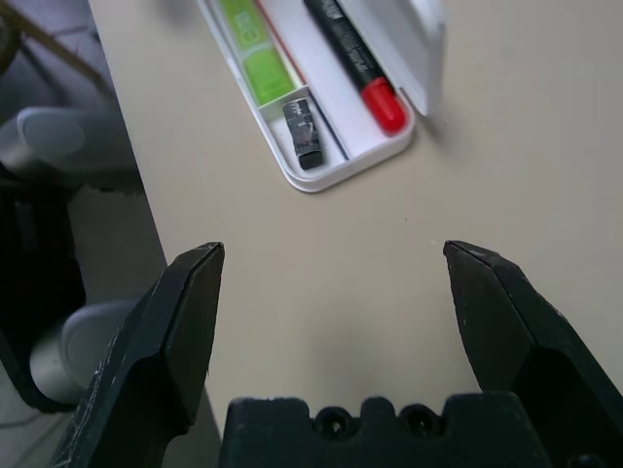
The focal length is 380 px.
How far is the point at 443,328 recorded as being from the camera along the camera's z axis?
21.1 centimetres

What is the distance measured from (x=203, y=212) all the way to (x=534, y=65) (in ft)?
0.764

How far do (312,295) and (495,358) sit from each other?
0.457 feet

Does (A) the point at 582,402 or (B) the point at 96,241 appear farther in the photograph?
(B) the point at 96,241

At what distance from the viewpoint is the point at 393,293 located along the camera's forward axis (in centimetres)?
21.9

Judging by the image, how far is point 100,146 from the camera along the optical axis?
0.442 m

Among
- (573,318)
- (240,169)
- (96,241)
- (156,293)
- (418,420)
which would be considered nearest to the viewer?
(418,420)

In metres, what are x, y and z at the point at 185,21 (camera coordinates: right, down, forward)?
(-0.091, -0.160, 0.291)

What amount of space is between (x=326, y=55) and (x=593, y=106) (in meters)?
0.171

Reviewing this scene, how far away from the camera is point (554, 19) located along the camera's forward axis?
0.827 ft

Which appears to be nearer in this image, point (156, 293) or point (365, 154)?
point (156, 293)

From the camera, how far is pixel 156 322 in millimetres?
80

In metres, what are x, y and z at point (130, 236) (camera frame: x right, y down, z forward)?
(-0.495, 0.009, 1.090)

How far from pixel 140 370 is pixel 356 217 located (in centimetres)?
17.7

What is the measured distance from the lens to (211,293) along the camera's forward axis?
0.352ft

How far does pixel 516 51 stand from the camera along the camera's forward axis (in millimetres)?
250

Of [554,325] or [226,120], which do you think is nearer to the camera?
[554,325]

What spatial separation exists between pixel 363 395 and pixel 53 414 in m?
0.318

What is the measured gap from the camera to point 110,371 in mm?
70

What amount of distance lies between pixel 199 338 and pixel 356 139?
0.179 m

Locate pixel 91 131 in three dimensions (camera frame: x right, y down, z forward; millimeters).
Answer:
(-247, -117, 441)

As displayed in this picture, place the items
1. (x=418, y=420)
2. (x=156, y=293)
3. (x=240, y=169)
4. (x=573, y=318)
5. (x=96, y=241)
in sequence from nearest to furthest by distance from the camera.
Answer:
(x=418, y=420)
(x=156, y=293)
(x=573, y=318)
(x=240, y=169)
(x=96, y=241)

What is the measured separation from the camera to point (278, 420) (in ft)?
0.200
